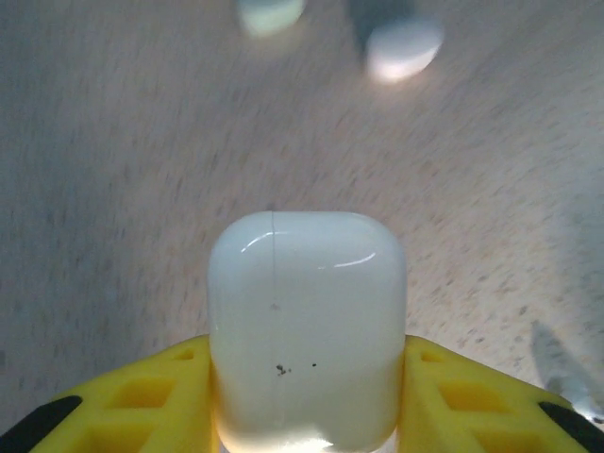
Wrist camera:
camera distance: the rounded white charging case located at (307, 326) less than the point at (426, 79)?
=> Yes.
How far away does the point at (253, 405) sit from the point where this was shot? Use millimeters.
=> About 76 millimeters.
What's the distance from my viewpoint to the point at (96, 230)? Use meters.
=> About 0.234 meters.
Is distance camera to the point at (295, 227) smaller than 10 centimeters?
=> Yes.
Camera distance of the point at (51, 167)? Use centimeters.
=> About 25.2 centimeters.
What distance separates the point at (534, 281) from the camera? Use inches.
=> About 8.9 inches.
